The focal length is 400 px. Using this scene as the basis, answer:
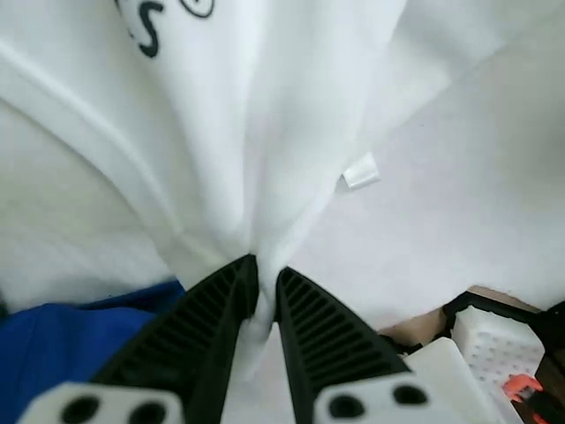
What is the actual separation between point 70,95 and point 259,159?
6.7 cm

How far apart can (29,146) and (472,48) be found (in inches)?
6.36

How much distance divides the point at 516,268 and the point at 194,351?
0.19 m

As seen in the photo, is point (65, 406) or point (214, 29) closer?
point (65, 406)

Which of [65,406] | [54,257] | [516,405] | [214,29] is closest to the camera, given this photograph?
[65,406]

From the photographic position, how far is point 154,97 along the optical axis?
13.1cm

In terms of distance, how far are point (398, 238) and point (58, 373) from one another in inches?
6.18

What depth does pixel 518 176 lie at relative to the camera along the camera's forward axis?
180mm

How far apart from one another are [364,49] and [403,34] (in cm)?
1.8

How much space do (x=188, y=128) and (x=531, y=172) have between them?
0.495 ft

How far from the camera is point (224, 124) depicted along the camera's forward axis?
0.430 ft

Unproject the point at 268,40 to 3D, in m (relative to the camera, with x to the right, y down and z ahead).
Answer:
(-0.002, -0.052, 0.126)

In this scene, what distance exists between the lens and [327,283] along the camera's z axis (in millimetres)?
200

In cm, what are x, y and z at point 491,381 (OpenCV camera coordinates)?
(12.5, 10.0, 23.2)

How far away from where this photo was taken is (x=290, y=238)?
143mm

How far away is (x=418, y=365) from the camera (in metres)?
0.21

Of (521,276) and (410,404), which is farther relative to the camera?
(521,276)

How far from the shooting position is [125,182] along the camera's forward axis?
152mm

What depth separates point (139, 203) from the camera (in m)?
0.16

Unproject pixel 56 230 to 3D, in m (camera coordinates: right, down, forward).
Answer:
(-0.088, 0.009, 0.164)

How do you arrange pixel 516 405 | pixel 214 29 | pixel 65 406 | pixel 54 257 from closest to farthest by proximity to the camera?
pixel 65 406 → pixel 214 29 → pixel 54 257 → pixel 516 405

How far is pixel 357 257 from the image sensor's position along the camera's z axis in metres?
0.19

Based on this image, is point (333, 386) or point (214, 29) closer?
point (333, 386)
